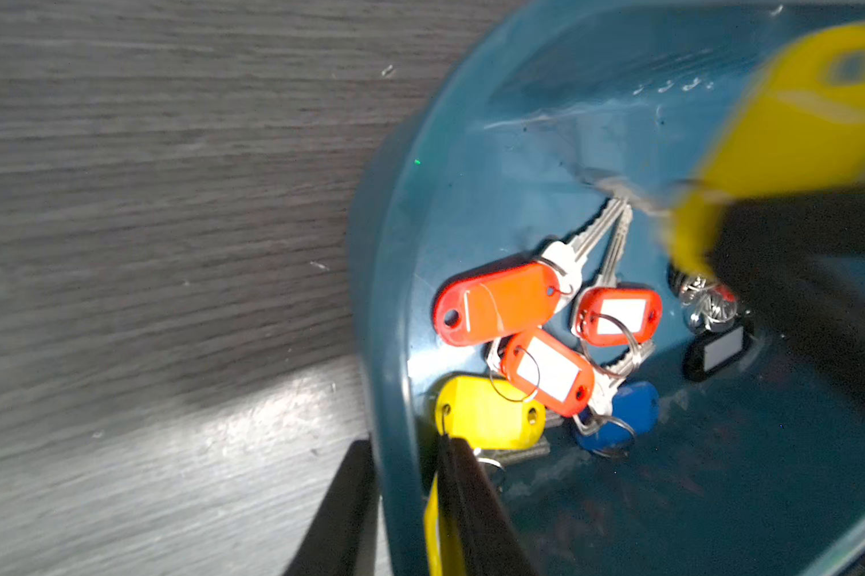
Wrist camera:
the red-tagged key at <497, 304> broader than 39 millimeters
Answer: Nope.
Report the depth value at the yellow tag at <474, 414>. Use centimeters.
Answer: Approx. 12.7 centimeters.
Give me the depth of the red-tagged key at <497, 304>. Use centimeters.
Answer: Approx. 12.4 centimeters.
